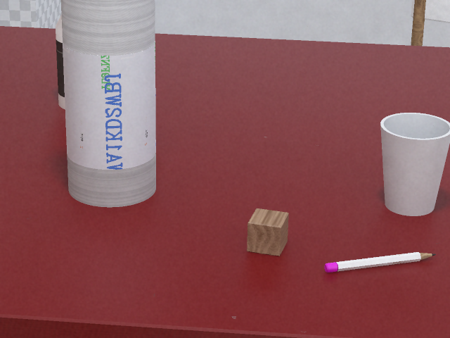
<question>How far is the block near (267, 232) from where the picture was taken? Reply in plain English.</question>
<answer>Its depth is about 107.1 centimeters.</answer>
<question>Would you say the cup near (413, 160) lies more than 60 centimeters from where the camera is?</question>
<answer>Yep</answer>
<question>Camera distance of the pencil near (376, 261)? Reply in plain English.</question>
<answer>Looks like 106.1 centimeters.</answer>
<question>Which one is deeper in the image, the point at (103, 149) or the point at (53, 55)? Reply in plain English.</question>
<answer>Farther: the point at (53, 55)</answer>
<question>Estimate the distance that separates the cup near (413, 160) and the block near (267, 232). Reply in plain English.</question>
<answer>I'd say 16.3 centimeters.</answer>
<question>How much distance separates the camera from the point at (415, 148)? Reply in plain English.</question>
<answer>Looks like 112.0 centimeters.</answer>
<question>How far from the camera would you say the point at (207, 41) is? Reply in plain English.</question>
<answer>Depth: 164.1 centimeters.</answer>
